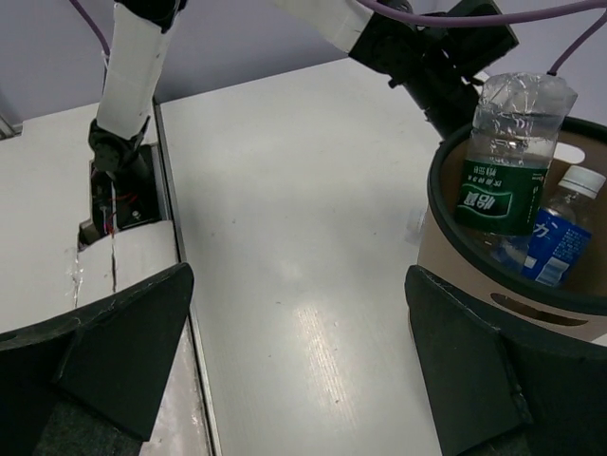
Please compare point column 568, row 296 and point column 42, row 301 and say which is nearer to the camera.
Answer:
Point column 568, row 296
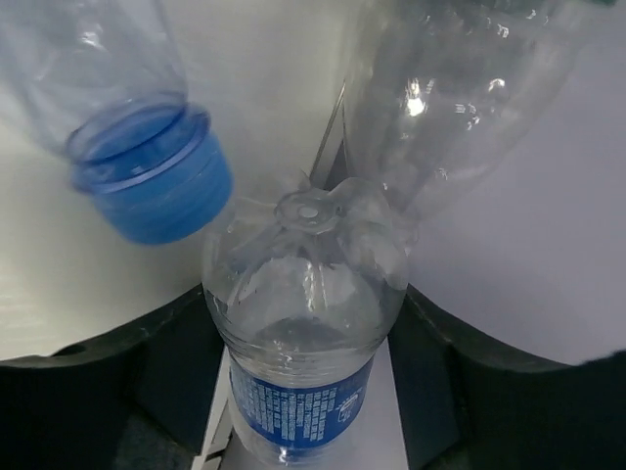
Please compare point column 362, row 151 and point column 210, row 24 and say which is nearer to the camera.
Answer:
Point column 210, row 24
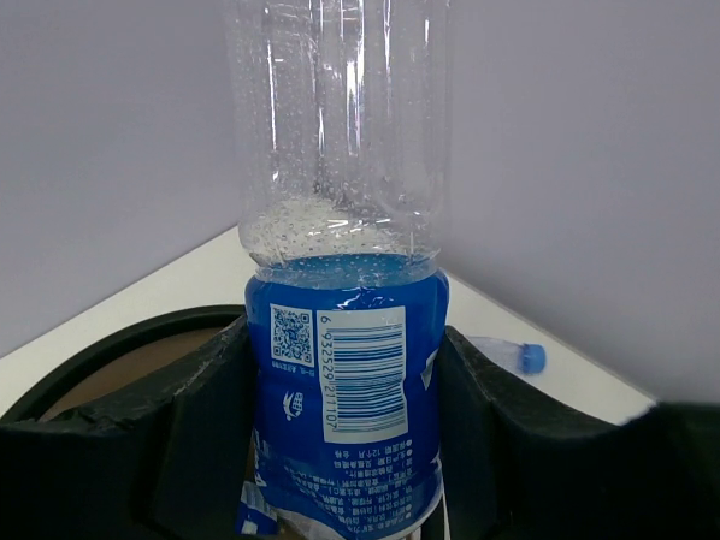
Please compare point column 536, row 356 and point column 370, row 346 and say which is nearer to the camera.
Answer:
Point column 370, row 346
